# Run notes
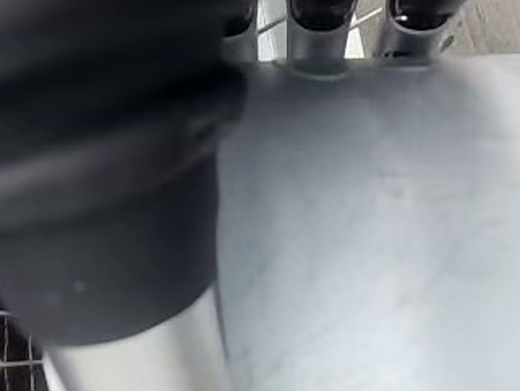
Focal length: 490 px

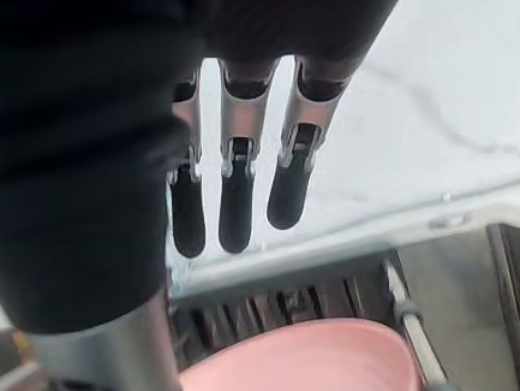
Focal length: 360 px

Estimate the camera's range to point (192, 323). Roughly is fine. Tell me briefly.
16 inches or so.
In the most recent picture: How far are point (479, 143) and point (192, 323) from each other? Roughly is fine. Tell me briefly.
Close to 14 inches.
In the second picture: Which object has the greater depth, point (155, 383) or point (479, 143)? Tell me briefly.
Point (479, 143).
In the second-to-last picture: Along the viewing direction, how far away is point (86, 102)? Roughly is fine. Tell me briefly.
It's about 2 inches away.
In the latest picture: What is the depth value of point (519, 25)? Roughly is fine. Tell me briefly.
Approximately 17 inches.
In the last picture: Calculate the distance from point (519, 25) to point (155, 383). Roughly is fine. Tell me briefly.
About 19 inches apart.
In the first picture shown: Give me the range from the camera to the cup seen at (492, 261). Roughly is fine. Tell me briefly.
About 4 inches from the camera.
